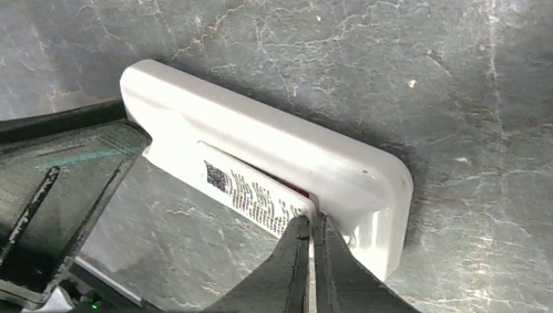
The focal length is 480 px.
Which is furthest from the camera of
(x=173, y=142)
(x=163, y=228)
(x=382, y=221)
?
(x=163, y=228)

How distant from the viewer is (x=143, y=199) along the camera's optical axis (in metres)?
0.288

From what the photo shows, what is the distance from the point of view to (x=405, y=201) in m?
0.143

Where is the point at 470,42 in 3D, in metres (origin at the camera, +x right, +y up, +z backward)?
(0.048, 0.028, -0.115)

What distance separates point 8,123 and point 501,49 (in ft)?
0.667

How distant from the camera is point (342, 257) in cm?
10.5

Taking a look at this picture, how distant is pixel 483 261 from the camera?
144mm

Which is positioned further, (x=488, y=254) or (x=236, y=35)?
(x=236, y=35)

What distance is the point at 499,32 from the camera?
0.109 meters

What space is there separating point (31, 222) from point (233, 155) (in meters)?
0.094

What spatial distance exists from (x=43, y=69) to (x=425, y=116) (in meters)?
0.237

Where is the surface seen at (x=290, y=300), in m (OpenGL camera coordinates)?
(0.003, -0.025, -0.082)

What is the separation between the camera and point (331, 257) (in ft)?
0.344

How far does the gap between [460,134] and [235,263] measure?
0.509 feet

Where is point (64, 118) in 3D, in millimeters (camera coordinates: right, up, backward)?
(-91, 16, -216)

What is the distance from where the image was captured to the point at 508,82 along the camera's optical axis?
11.3 cm

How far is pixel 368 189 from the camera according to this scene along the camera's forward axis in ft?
0.462

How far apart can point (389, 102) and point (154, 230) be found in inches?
7.98

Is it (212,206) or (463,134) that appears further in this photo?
(212,206)

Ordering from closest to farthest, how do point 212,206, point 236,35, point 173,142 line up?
point 236,35
point 173,142
point 212,206

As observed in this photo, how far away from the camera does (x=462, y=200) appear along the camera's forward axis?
138 mm

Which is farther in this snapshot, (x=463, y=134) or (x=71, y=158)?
(x=71, y=158)
